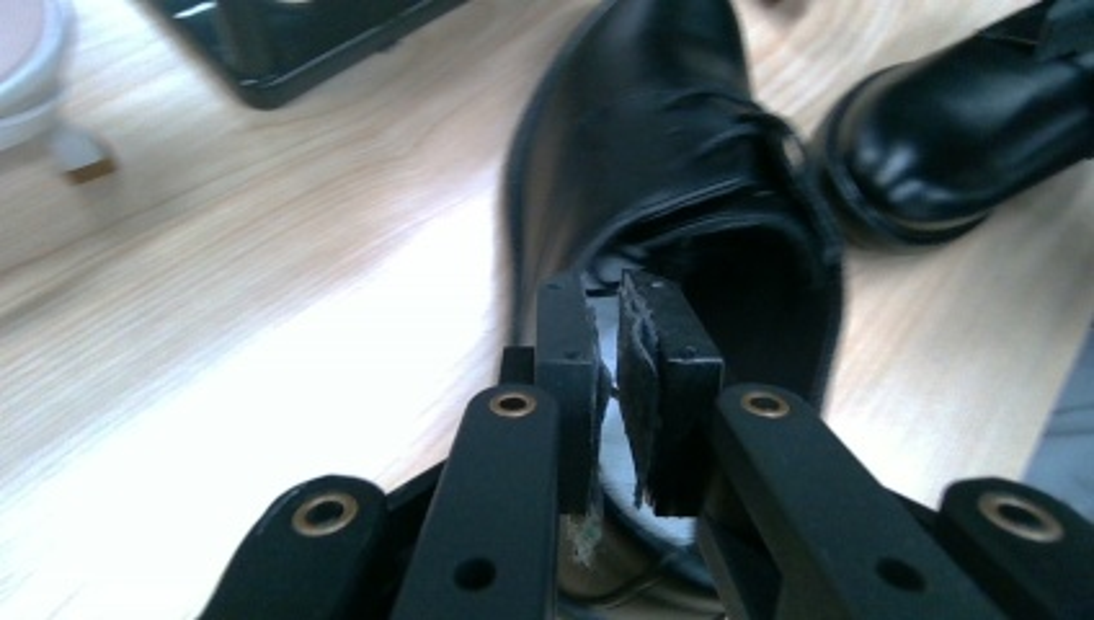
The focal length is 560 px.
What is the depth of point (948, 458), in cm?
26.1
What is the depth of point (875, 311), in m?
0.280
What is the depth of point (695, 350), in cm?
8.0
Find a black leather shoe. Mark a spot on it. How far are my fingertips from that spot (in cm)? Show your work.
Where the fingertips would meet: at (597, 320), depth ~ 11.2 cm
Black leather shoe: at (966, 122), depth ~ 25.9 cm
Ahead = object depth - fingertip depth = 25.9 - 11.2 = 14.7 cm
Right of the fingertips ~ 18.6 cm
Down from the fingertips ~ -8.9 cm
Straight-line distance = sqrt(ahead**2 + right**2 + down**2) = sqrt(14.7**2 + 18.6**2 + (-8.9)**2) = 25.3 cm
